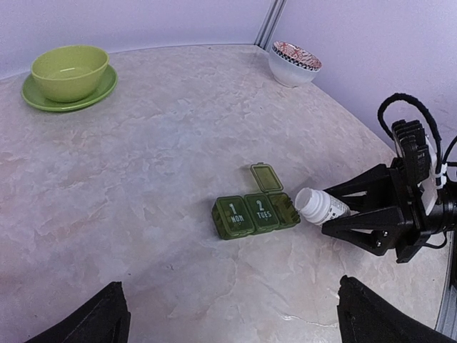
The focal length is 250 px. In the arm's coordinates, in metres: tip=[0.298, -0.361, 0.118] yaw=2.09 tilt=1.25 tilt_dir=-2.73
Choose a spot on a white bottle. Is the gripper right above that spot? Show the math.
White bottle: at (316, 205)
Where the gripper would land: (189, 331)
Gap right in the picture ≈ 0.101 m
Gap up in the picture ≈ 0.105 m
Picture right, in the arm's axes = (cos(yaw), sin(yaw)) = (cos(2.09), sin(2.09)) = (-0.496, 0.868)
Picture up, in the arm's axes = (-sin(yaw), cos(yaw)) = (-0.868, -0.496)
Move = gap right × picture right + gap up × picture up = 0.101 × (-0.496, 0.868) + 0.105 × (-0.868, -0.496) = (-0.141, 0.036) m
New position = tip + move = (0.298, -0.361) + (-0.141, 0.036) = (0.157, -0.325) m
Length of the move = √((-0.141)² + 0.036²) = 0.146 m
Lined up (within 0.02 m)? 0.146 ≥ 0.02, so no
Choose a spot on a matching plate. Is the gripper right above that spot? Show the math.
Matching plate: at (32, 96)
Where the gripper would land: (189, 331)
Gap right in the picture ≈ -0.257 m
Gap up in the picture ≈ 0.234 m
Picture right, in the arm's axes = (cos(yaw), sin(yaw)) = (cos(2.09), sin(2.09)) = (-0.496, 0.868)
Picture up, in the arm's axes = (-sin(yaw), cos(yaw)) = (-0.868, -0.496)
Move = gap right × picture right + gap up × picture up = -0.257 × (-0.496, 0.868) + 0.234 × (-0.868, -0.496) = (-0.076, -0.339) m
New position = tip + move = (0.298, -0.361) + (-0.076, -0.339) = (0.222, -0.700) m
Length of the move = √((-0.076)² + (-0.339)²) = 0.347 m
Lined up (within 0.02 m)? 0.347 ≥ 0.02, so no
